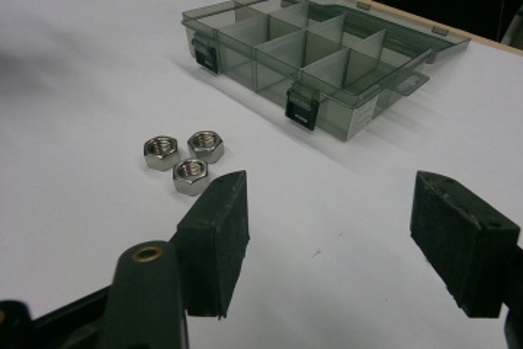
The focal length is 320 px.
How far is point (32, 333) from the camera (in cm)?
5.6
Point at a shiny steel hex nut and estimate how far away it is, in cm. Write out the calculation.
Pixel: (191, 175)
Opposite edges: (191, 159), (191, 195)
Size in the image = 195 - 159 = 36 px
Real size ≈ 2.3 cm
Depth = focal length * real size / size in the image = 320 * 2.3 / 36 = 20.4 cm
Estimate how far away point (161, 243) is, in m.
0.068
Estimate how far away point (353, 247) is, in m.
0.179
